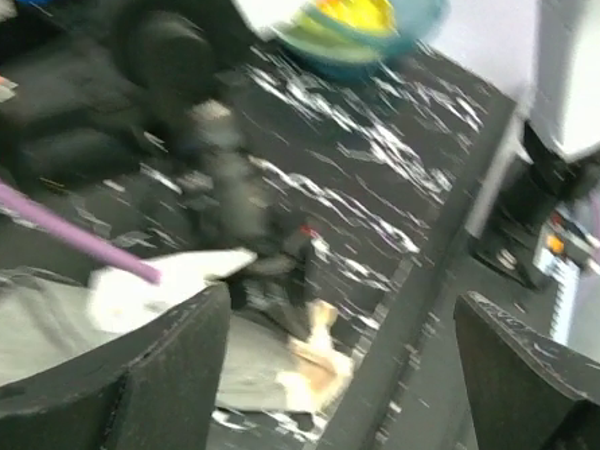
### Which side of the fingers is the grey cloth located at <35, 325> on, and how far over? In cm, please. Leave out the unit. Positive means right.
-21.8

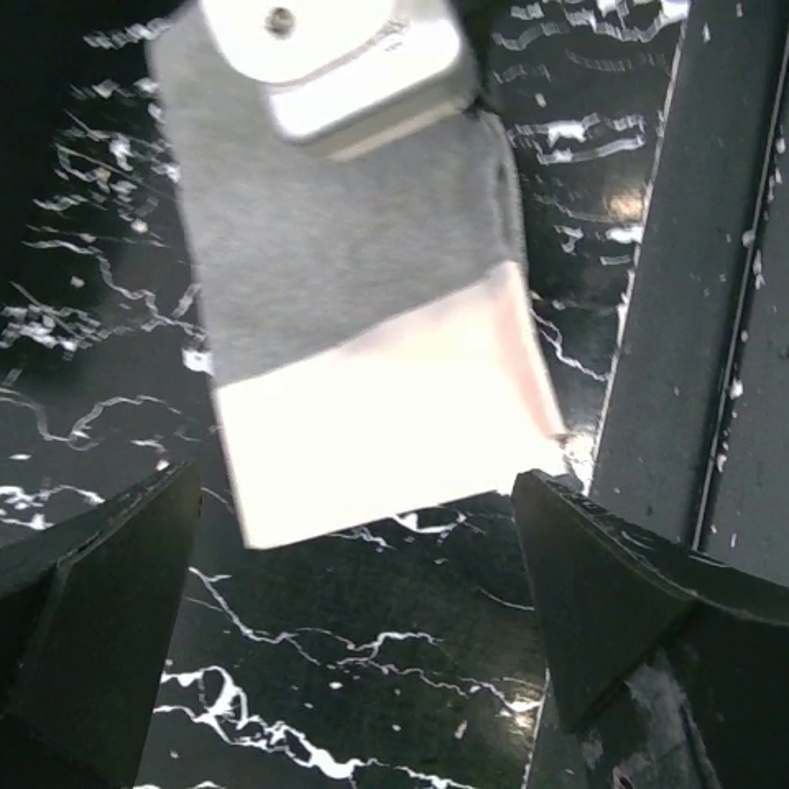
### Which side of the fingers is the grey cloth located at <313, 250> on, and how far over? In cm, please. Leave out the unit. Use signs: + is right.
-2.4

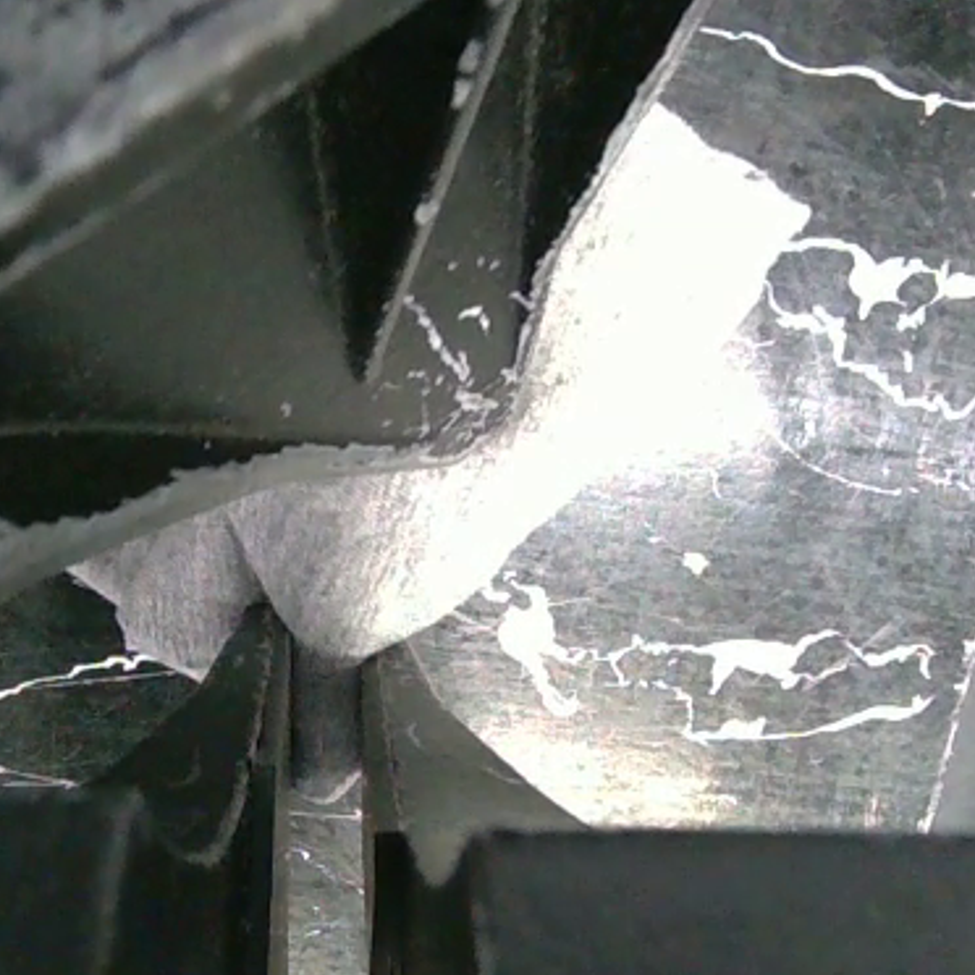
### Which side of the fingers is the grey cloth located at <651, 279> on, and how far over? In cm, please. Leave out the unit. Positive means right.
+3.8

